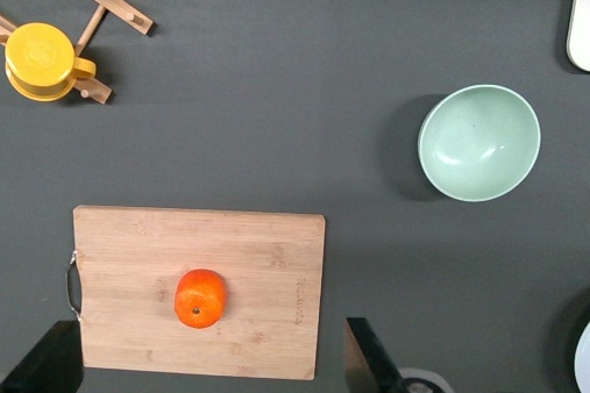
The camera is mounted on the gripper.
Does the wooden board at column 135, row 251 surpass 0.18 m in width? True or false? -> True.
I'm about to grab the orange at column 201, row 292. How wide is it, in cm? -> About 6.5 cm.
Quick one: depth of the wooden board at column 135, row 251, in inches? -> About 23.7 in.
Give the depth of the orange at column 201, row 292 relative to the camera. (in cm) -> About 55.4 cm.
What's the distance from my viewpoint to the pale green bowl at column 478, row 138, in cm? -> About 55.1 cm.
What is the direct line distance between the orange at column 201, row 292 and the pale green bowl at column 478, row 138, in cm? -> About 38.9 cm.
